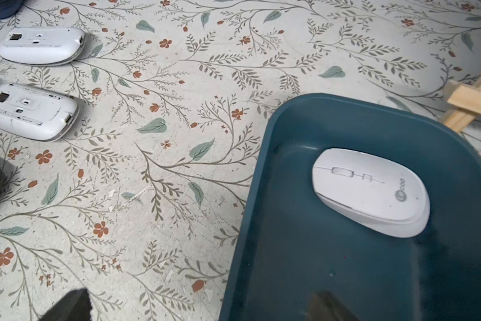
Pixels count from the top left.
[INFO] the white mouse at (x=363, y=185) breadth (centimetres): 5.7
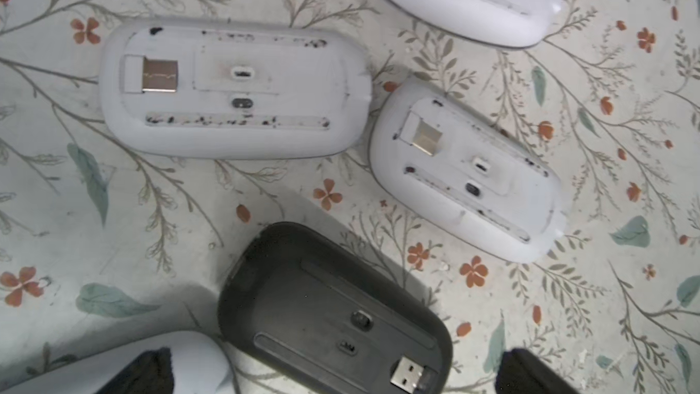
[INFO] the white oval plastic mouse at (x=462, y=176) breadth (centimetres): 5.4
